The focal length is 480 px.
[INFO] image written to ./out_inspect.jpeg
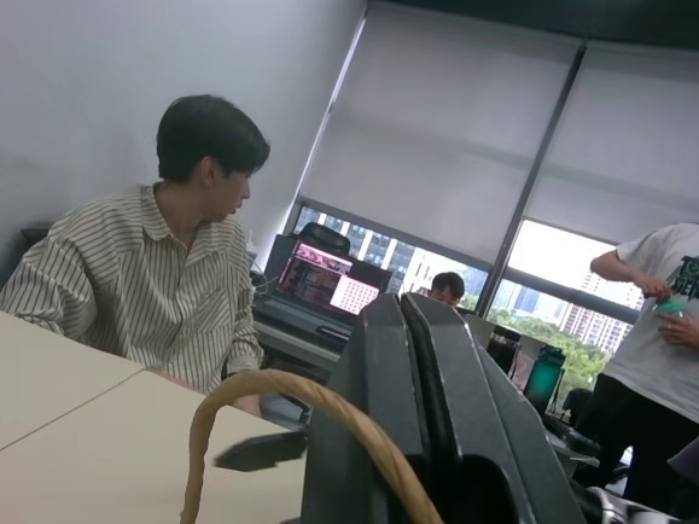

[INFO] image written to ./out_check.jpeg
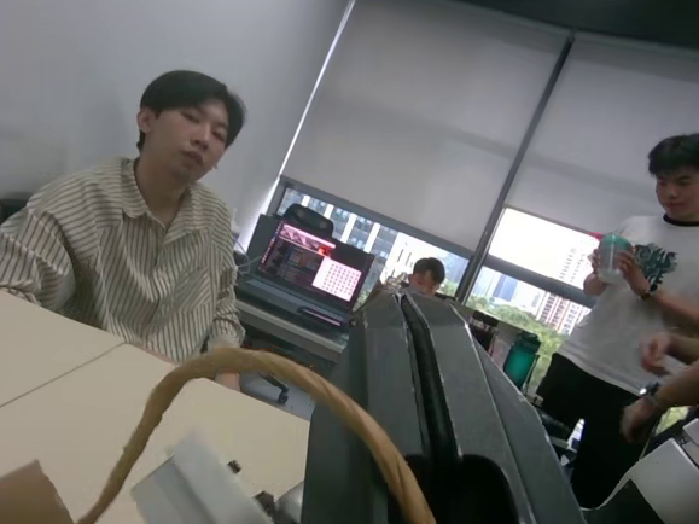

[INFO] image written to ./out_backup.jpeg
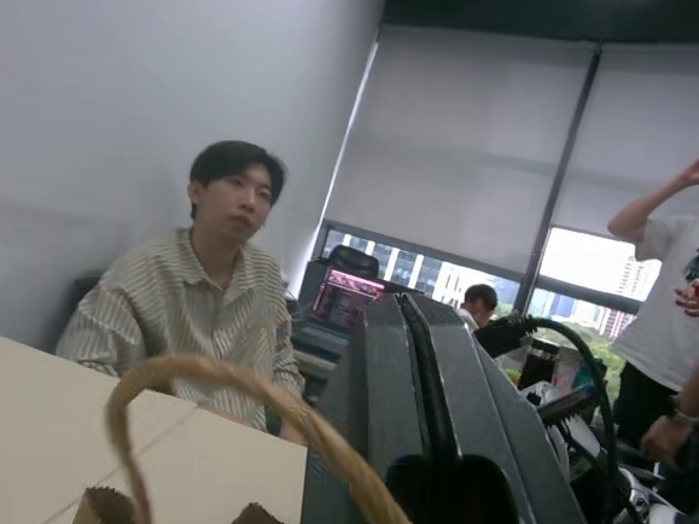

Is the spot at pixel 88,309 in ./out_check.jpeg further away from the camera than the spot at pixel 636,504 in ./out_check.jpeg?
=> yes
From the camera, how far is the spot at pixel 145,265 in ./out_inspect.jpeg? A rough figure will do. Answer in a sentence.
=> The camera is separated from the spot at pixel 145,265 in ./out_inspect.jpeg by 97 centimetres.
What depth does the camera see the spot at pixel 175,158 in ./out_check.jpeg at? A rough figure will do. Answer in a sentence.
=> The distance between the camera and the spot at pixel 175,158 in ./out_check.jpeg comes out to 92 centimetres.
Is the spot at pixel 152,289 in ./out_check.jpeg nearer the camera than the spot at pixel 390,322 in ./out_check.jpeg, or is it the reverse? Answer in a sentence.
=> Measured from the camera, the closer of the spot at pixel 152,289 in ./out_check.jpeg and the spot at pixel 390,322 in ./out_check.jpeg is the spot at pixel 390,322 in ./out_check.jpeg.
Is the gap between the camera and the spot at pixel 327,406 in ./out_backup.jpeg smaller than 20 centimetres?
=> yes
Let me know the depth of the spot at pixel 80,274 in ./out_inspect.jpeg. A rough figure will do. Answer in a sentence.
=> In camera coordinates, the spot at pixel 80,274 in ./out_inspect.jpeg has a depth of 94 centimetres.
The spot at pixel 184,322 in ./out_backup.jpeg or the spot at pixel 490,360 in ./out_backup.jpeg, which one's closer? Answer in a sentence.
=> Looking at the spot at pixel 490,360 in ./out_backup.jpeg and the spot at pixel 184,322 in ./out_backup.jpeg, what sits nearer the lens is the spot at pixel 490,360 in ./out_backup.jpeg.
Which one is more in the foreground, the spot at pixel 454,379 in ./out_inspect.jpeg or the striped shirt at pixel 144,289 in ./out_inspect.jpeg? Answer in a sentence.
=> From the camera's viewpoint, the closer of the spot at pixel 454,379 in ./out_inspect.jpeg and the striped shirt at pixel 144,289 in ./out_inspect.jpeg is the spot at pixel 454,379 in ./out_inspect.jpeg.
